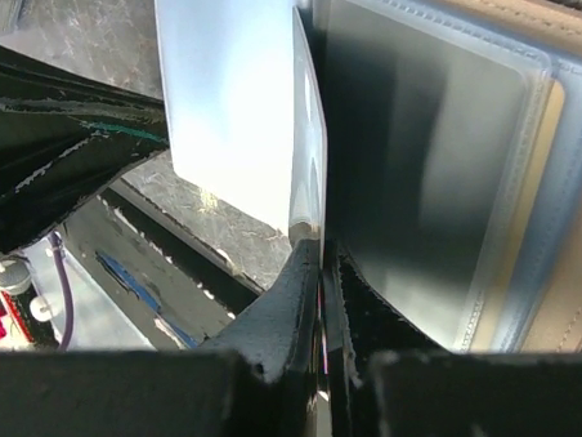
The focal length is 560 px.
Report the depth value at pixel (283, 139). Relative to the camera, pixel (283, 139) sits at a depth of 16.3cm.
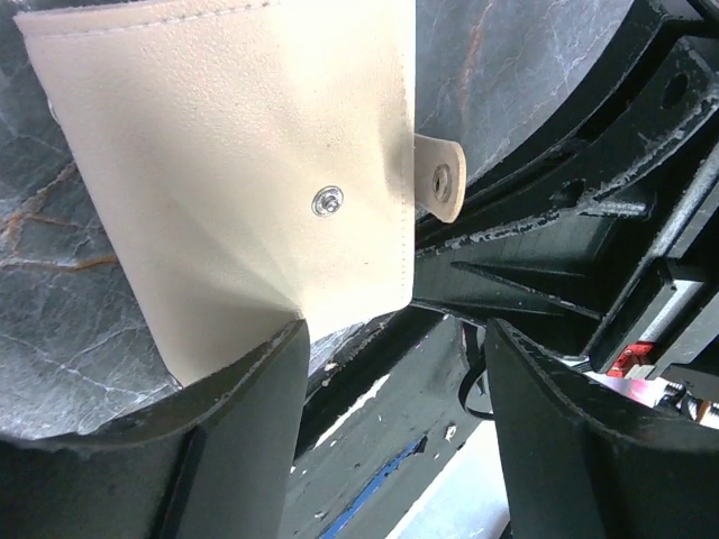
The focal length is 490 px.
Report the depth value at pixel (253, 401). Relative to the camera, pixel (253, 401) sits at a depth of 9.5cm.
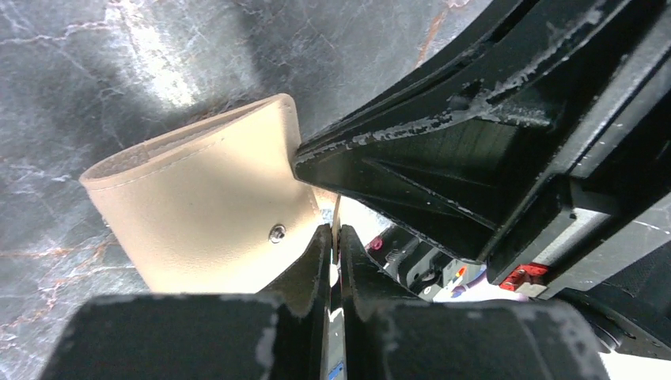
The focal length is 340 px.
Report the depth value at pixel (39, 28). Relative to the camera, pixel (39, 28) sits at a depth of 8.7cm.
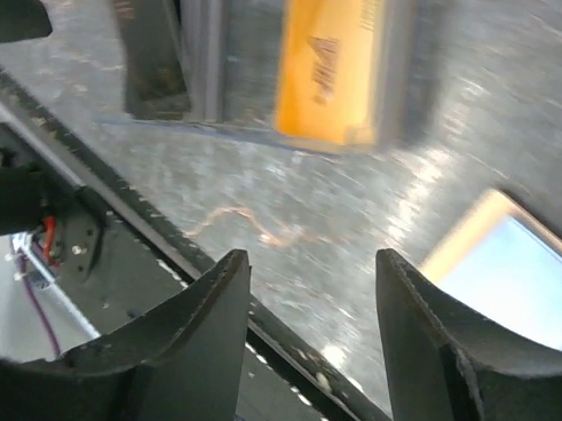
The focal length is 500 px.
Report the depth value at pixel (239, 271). Relative to the camera, pixel (239, 271) sits at a depth of 12.8cm.
